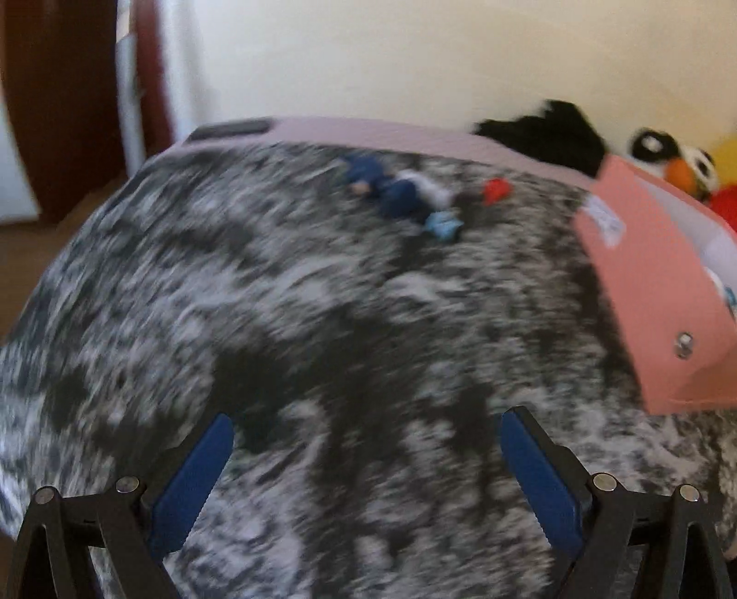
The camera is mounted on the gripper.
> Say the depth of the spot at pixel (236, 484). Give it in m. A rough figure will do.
0.19 m
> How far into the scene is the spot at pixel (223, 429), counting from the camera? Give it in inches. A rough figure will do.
4 in
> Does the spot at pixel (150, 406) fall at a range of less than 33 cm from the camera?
Yes
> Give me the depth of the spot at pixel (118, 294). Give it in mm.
287 mm
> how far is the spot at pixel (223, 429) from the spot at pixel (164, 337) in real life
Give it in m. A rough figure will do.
0.22 m
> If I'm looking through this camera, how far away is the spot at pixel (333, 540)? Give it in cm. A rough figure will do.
17 cm
